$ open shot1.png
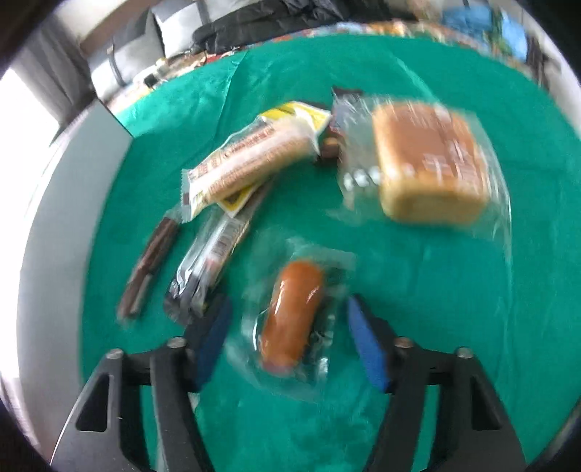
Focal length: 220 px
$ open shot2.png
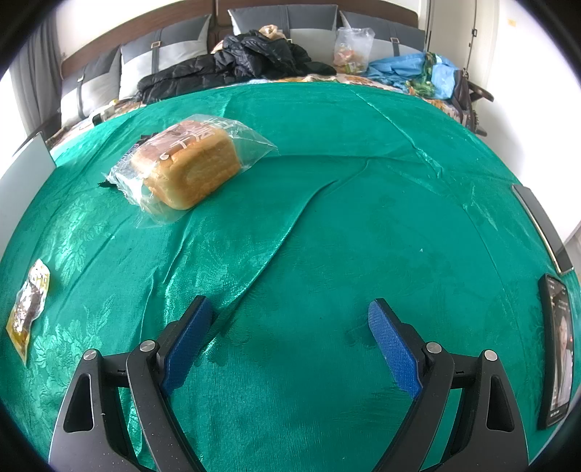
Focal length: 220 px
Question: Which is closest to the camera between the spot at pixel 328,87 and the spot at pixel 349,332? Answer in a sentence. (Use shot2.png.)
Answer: Measured from the camera, the closer of the spot at pixel 328,87 and the spot at pixel 349,332 is the spot at pixel 349,332.

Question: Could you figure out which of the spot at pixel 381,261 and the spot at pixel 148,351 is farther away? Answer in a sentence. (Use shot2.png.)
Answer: Of the spot at pixel 381,261 and the spot at pixel 148,351, the more remote from the camera is the spot at pixel 381,261.

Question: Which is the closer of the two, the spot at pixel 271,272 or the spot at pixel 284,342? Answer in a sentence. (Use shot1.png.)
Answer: Measured from the camera, the closer of the spot at pixel 271,272 and the spot at pixel 284,342 is the spot at pixel 284,342.

